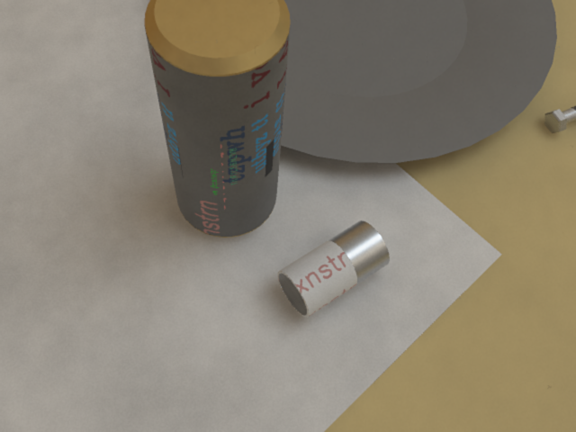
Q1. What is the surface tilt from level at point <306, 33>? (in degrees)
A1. 0

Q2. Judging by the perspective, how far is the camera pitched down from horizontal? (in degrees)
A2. 61

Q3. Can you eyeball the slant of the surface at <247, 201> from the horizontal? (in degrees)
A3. 90

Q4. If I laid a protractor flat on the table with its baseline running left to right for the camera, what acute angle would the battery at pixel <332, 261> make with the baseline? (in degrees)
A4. 35

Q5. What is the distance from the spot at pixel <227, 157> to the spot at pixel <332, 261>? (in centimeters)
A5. 8

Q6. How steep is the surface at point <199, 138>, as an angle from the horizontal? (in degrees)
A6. 90

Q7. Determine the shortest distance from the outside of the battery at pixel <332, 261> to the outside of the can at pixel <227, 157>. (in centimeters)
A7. 3

